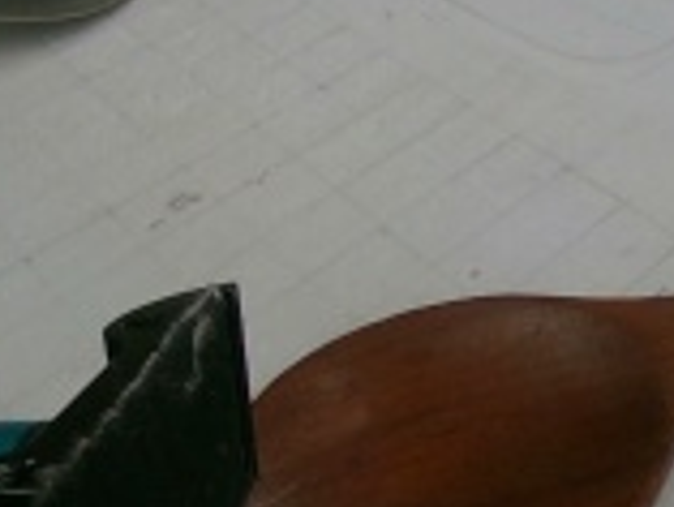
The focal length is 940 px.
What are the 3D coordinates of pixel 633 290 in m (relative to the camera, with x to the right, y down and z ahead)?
(0.069, 0.008, 0.211)

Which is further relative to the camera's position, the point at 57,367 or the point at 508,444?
the point at 57,367

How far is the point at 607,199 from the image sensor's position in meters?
0.232

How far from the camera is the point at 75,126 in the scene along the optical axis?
0.292m

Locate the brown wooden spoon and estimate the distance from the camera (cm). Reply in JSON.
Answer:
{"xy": [495, 431], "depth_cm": 18.2}

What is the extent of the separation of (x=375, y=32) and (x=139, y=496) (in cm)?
23.8

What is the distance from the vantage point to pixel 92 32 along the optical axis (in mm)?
325

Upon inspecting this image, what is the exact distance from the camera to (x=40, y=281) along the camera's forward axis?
9.82 inches

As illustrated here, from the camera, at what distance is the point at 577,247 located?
223 mm

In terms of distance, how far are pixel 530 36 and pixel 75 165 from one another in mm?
138

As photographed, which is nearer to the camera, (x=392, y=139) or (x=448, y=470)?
(x=448, y=470)

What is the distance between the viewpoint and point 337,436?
0.614 ft

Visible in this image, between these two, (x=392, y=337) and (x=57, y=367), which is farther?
(x=57, y=367)

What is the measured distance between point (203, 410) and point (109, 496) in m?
0.018

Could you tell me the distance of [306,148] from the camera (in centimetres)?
26.7

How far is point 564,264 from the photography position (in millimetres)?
220

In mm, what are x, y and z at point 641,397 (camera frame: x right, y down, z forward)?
(60, 28, 176)

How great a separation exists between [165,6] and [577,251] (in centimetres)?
17.5
